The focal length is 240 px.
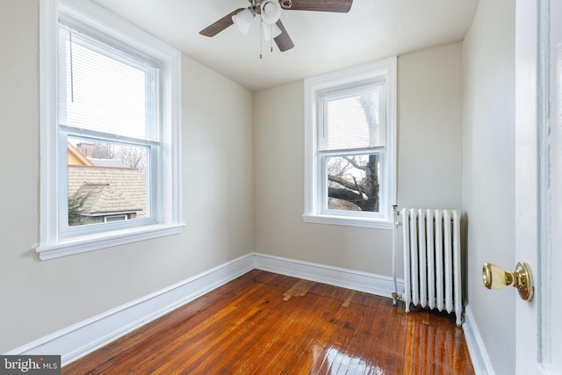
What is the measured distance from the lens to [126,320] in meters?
1.93

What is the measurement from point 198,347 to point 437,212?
220 centimetres

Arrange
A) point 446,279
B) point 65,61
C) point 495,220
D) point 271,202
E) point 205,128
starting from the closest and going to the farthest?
point 495,220
point 65,61
point 446,279
point 205,128
point 271,202

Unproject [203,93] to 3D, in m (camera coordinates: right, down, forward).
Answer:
(-0.86, -1.04, 2.66)

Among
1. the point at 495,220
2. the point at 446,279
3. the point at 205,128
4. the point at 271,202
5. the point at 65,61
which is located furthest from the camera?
the point at 271,202

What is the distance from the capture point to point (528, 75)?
0.51 m

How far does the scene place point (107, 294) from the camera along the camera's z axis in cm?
183

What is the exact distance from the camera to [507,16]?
116cm

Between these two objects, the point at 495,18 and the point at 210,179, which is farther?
the point at 210,179

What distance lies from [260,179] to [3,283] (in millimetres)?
2484

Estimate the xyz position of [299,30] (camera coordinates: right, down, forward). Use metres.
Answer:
(0.15, -1.34, 2.04)

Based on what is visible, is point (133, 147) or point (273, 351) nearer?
point (273, 351)

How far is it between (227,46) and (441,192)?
8.08ft

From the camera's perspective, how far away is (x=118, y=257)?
6.27 feet

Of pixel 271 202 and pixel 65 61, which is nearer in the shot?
pixel 65 61

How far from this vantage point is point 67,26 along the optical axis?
1695mm

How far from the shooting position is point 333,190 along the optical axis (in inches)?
117

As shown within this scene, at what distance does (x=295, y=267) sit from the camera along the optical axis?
3.07 m

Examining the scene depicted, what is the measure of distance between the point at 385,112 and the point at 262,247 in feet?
7.50

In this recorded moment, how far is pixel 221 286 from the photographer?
9.10ft

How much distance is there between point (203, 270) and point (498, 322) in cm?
244

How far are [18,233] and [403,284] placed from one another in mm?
3072

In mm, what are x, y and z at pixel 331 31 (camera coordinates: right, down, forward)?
(431, -1335, 2045)
